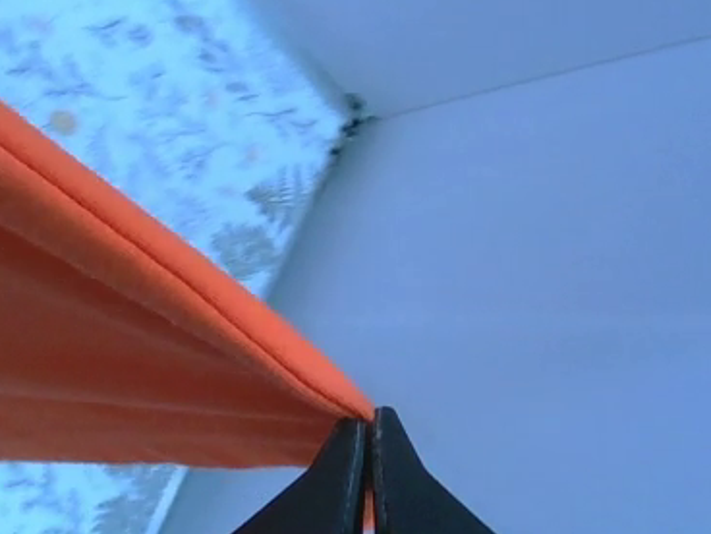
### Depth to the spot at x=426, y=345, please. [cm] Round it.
Approx. 57 centimetres.

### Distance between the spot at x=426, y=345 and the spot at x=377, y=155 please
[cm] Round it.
Approx. 26 centimetres.

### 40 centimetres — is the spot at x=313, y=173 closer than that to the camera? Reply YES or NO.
NO.

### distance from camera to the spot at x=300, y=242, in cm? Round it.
Approx. 72 centimetres.

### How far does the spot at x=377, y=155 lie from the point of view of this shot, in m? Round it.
Approx. 0.76 metres.

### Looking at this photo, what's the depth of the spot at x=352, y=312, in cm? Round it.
Approx. 64 centimetres.

